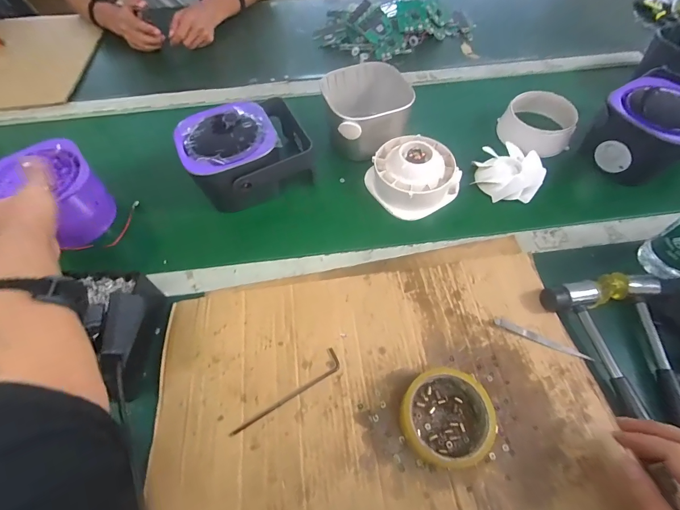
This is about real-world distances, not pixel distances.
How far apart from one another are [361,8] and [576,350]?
0.81m

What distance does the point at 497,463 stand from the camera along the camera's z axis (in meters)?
0.35

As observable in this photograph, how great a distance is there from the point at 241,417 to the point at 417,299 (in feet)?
0.84

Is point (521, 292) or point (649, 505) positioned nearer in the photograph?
point (649, 505)

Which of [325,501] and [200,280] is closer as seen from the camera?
[325,501]

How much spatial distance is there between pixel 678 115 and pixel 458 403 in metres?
0.59

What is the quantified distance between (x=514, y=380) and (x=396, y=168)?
0.33 meters

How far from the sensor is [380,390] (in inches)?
15.33

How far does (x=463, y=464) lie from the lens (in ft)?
1.04

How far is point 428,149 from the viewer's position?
1.743ft

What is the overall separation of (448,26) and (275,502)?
98.3 centimetres

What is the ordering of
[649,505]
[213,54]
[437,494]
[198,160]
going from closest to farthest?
[649,505], [437,494], [198,160], [213,54]

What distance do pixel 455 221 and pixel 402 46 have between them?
1.387ft

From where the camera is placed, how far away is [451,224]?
0.84 m

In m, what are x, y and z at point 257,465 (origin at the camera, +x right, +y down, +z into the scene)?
(-0.086, 0.222, 0.355)

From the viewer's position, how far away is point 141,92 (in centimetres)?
78.8

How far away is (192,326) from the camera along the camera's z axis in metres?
0.43

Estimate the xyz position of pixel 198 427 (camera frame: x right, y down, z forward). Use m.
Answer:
(-0.156, 0.191, 0.374)

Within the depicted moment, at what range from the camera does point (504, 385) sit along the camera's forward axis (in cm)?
38.8

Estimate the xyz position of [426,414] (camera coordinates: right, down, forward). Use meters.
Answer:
(0.099, 0.180, 0.376)

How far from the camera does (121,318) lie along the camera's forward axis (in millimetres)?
313

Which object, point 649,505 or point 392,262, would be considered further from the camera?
point 392,262

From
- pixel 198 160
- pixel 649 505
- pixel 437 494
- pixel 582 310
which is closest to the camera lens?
pixel 649 505
